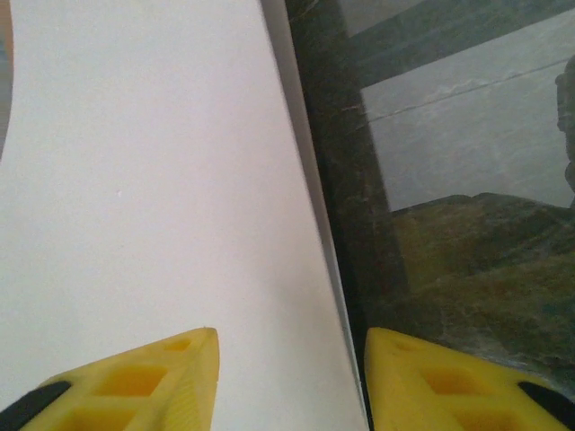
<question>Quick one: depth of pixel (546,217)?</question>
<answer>7.9 centimeters</answer>
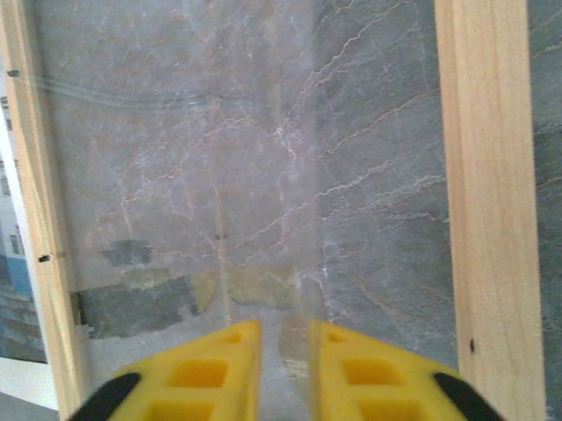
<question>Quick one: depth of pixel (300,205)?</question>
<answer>16.7 centimeters</answer>
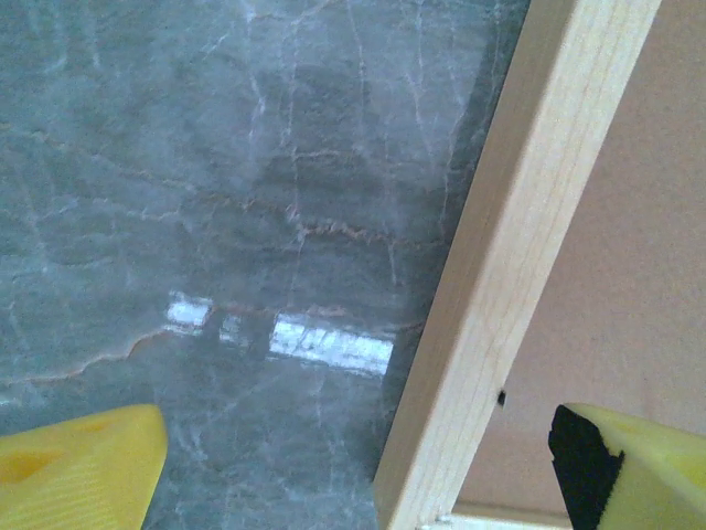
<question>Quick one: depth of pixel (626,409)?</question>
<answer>15.9 centimeters</answer>
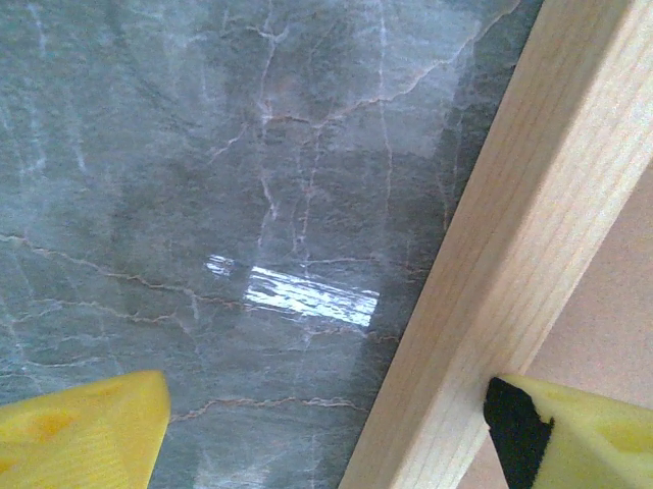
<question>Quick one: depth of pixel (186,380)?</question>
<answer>11.3 centimeters</answer>
